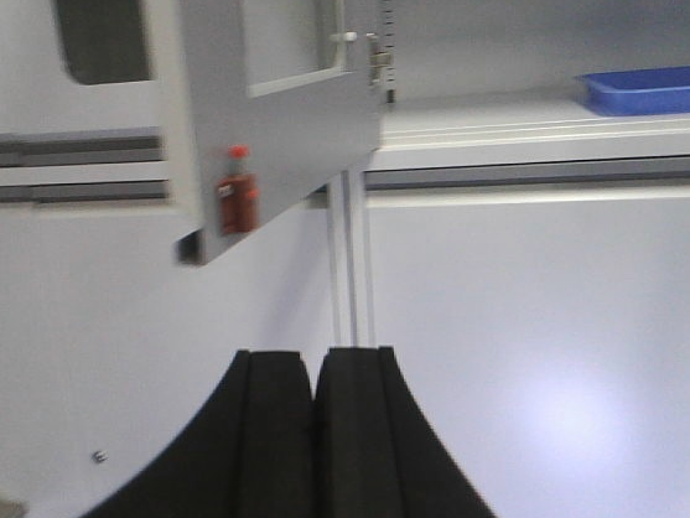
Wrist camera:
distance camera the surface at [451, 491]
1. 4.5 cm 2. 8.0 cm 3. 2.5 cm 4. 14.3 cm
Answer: 2
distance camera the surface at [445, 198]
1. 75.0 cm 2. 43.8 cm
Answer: 1
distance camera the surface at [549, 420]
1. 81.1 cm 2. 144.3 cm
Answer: 1
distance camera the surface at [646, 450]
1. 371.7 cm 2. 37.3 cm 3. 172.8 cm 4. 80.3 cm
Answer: 4
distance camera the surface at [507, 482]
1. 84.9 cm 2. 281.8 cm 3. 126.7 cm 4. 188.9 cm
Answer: 1
